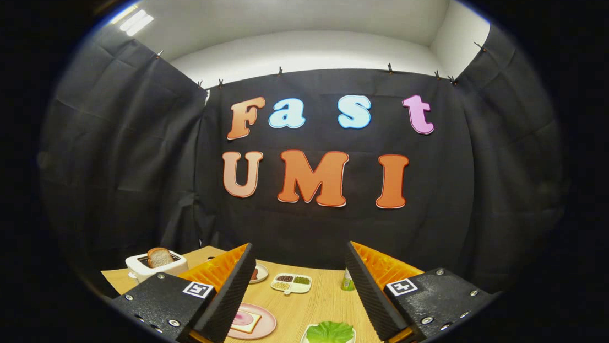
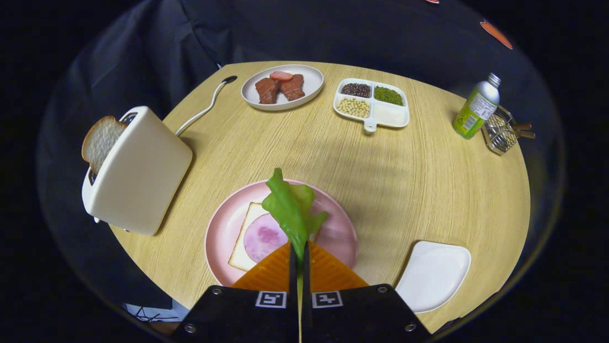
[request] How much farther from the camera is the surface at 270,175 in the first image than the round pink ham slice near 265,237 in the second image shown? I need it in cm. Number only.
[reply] 83.5
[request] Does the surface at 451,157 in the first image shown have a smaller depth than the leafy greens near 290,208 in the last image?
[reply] no
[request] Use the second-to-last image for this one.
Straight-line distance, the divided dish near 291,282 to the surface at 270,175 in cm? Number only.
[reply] 67.5
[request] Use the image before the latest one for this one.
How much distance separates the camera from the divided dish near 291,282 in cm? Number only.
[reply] 61.8
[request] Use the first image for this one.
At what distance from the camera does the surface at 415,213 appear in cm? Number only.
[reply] 79.3
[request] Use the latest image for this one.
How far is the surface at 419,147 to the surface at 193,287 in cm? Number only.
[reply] 49.1
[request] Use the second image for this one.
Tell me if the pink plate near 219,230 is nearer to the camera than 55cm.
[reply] yes
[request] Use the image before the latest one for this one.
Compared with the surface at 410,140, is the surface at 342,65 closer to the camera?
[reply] no
